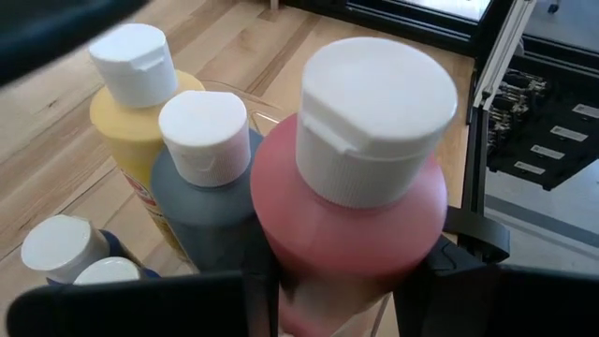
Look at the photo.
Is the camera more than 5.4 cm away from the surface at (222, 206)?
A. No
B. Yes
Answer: B.
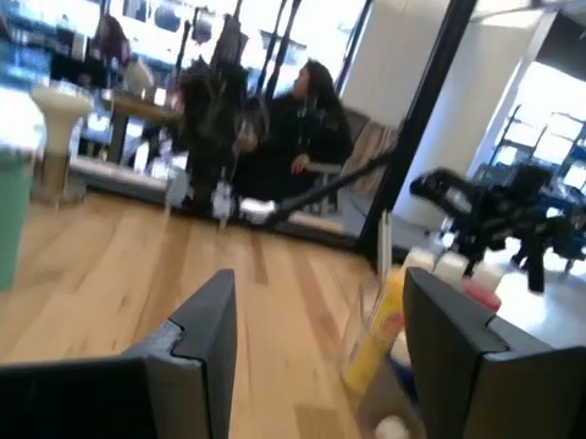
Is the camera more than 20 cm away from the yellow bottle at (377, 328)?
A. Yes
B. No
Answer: A.
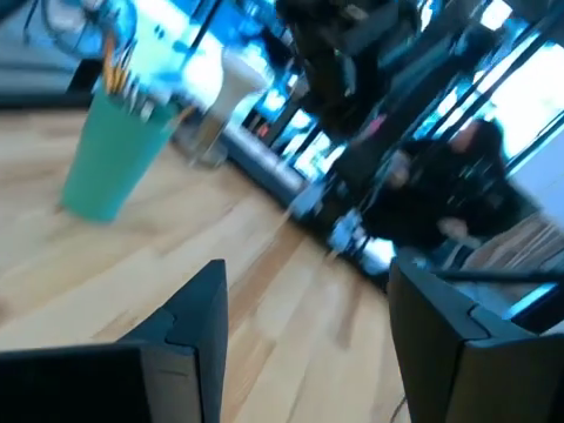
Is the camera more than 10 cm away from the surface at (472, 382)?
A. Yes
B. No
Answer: B.
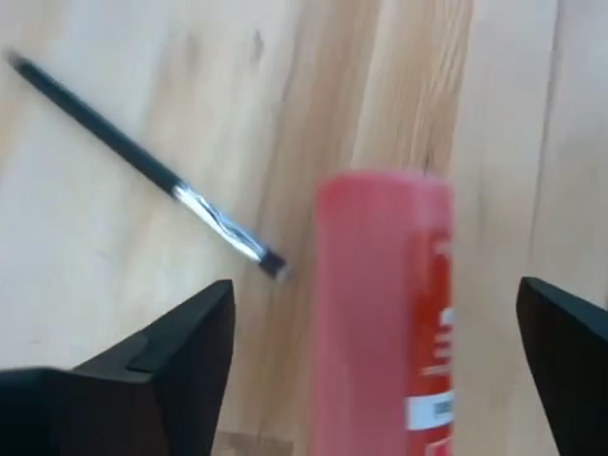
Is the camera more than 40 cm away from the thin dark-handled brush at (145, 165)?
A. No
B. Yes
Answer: A.
